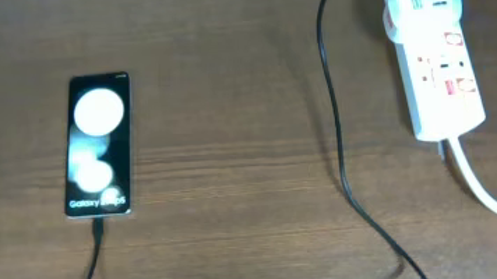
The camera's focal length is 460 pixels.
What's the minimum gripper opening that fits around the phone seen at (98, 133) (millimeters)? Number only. 70
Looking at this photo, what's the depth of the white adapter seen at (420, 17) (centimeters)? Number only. 45
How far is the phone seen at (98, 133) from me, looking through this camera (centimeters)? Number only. 50
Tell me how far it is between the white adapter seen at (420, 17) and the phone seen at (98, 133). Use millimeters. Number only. 354
